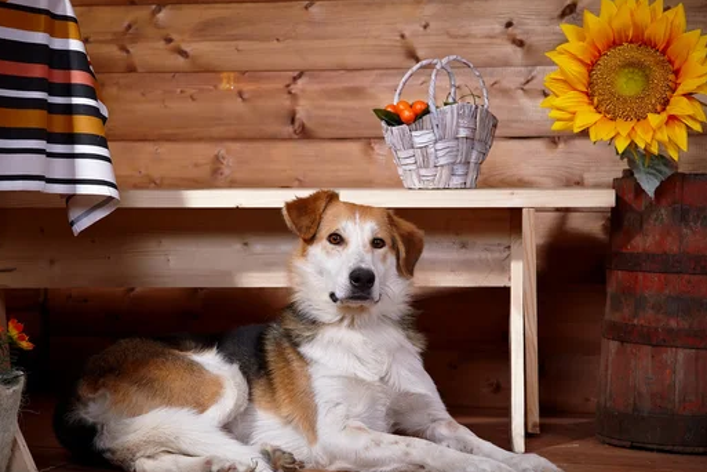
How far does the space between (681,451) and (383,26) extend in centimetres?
201

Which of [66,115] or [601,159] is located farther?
[601,159]

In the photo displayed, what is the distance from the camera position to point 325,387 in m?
2.85

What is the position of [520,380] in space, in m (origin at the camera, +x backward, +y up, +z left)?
(-3.12, -0.46, -0.53)

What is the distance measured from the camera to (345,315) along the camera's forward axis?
2968 millimetres

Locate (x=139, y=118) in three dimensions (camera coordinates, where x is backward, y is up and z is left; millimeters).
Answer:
(-4229, 509, 923)

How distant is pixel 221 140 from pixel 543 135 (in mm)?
1351

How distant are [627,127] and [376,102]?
1219 millimetres

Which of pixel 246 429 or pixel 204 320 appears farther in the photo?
pixel 204 320

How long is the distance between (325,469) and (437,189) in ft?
3.05

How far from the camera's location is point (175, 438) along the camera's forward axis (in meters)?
2.67

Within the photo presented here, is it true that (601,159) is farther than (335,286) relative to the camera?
Yes

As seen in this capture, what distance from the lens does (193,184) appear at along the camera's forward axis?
4.18 m

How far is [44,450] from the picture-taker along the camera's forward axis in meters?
3.07

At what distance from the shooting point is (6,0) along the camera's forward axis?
8.68ft

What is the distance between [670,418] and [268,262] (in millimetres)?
1420

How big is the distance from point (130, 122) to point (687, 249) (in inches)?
94.0

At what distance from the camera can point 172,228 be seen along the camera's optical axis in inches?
136

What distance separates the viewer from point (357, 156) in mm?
4028

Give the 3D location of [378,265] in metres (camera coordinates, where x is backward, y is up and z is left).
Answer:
(-2.89, -0.09, -0.07)

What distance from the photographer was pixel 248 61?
4.15m
